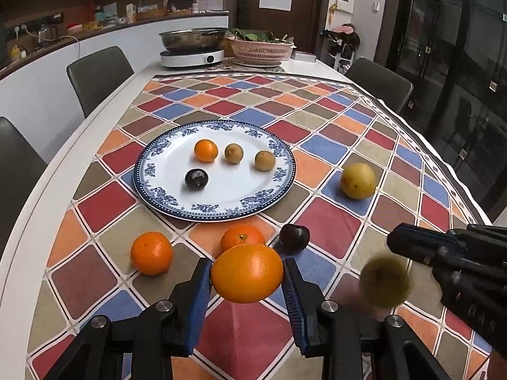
Query: Were the blue-rimmed plate at [161, 192] exchanged with an item placed at the very middle of the picture, in which direction, left or right, would the item be carried?
Result: left
Query: Going left to right through the image, is the yellow pear the first of the yellow pear and the dark plum you would count?
Result: no
Query: If the dark plum and the yellow pear swapped places, on which side of the dark plum would the yellow pear then be in the image, right or left?
Result: left
